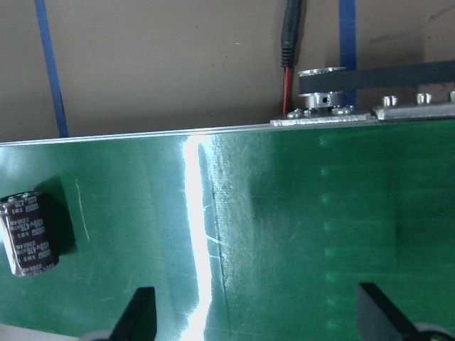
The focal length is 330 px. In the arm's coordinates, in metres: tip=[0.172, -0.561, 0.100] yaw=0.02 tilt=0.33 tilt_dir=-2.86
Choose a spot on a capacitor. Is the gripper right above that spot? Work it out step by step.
Capacitor: pixel (29, 241)
Where the gripper would land: (268, 261)
Offset right in the image ≈ -0.156 m
Offset up in the image ≈ 0.003 m
Image right, in the arm's axes = (cos(yaw), sin(yaw)) = (cos(0.02), sin(0.02)) = (1.000, 0.020)
Image up, in the arm's axes = (-sin(yaw), cos(yaw)) = (-0.020, 1.000)
Move = offset right × image right + offset up × image up = -0.156 × (1.000, 0.020) + 0.003 × (-0.020, 1.000) = (-0.156, 0.000) m
Target = tip + move = (0.172, -0.561) + (-0.156, 0.000) = (0.016, -0.561) m
Length of the move = √((-0.156)² + 0.000²) = 0.156 m
Lined up (within 0.02 m)? 0.156 ≥ 0.02, so no
